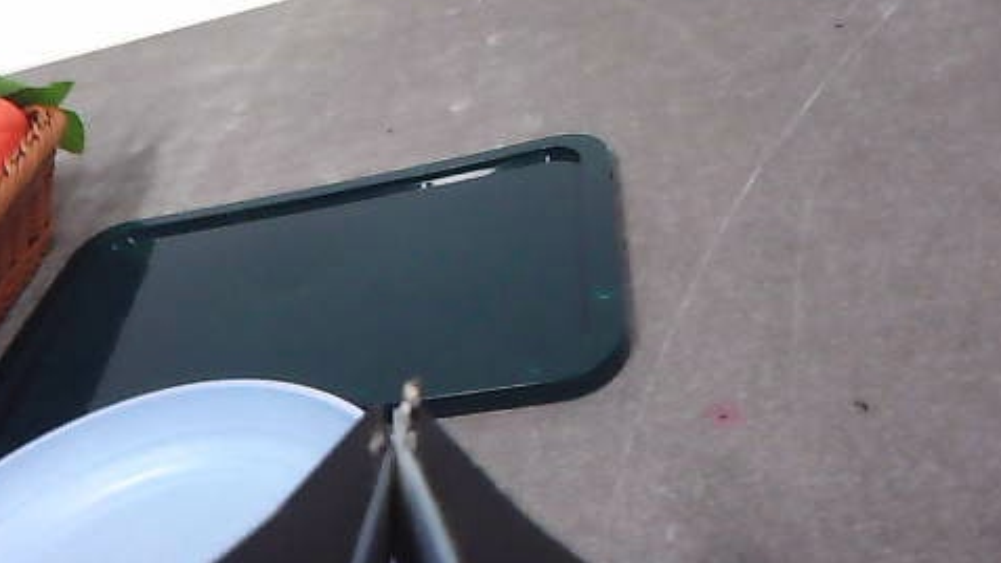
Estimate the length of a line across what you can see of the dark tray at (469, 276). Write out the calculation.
Physical size ~ 26.2 cm
Edge pixels: (7, 352), (625, 257)
Apparent size = sqrt((625 - 7)**2 + (352 - 257)**2) = 625 px
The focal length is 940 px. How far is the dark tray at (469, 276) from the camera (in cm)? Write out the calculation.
Depth = focal length * physical size / apparent size = 940 * 26.2 / 625 = 39.4 cm
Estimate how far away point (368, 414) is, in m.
0.123
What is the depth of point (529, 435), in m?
0.291
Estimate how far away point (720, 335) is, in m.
0.303
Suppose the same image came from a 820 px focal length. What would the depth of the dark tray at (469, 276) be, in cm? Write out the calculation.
Depth = focal length * physical size / apparent size = 820 * 26.2 / 625 = 34.4 cm
